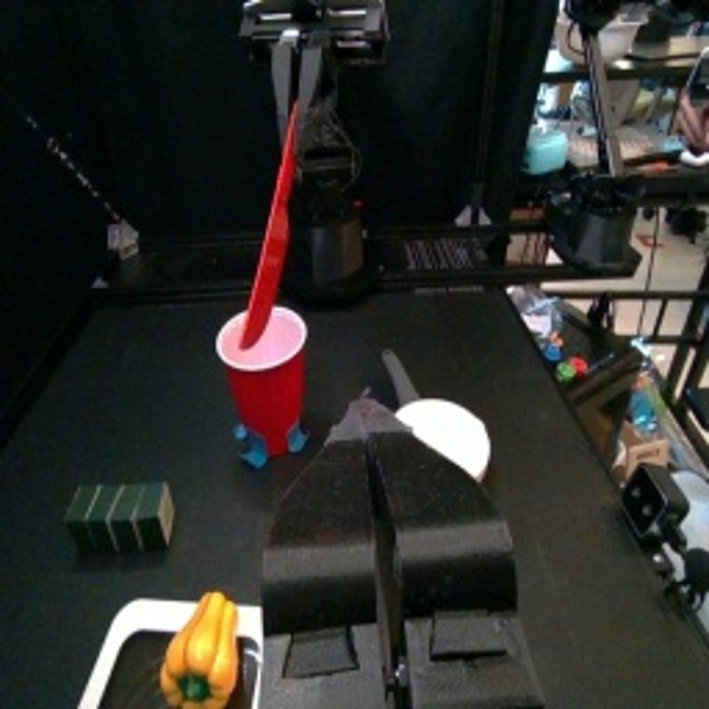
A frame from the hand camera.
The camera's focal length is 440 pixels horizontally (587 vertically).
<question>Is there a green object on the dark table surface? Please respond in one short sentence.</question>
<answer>Yes, there is a green block-like object on the table.</answer>
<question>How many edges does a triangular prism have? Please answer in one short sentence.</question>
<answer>A triangular prism has nine edges.</answer>
<question>How much depth separates the point at 596,577 from the point at 206,325 in centimetres? Reply in plain English.</question>
<answer>My estimate is 26.9 cm.</answer>
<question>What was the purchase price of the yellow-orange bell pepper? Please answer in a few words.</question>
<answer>Cannot be determined from the photo.</answer>
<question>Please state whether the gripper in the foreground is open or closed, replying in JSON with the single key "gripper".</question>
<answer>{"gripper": "closed"}</answer>
<question>Is the camera more than 31 cm away from the cup seen at 267,378?</question>
<answer>Yes</answer>
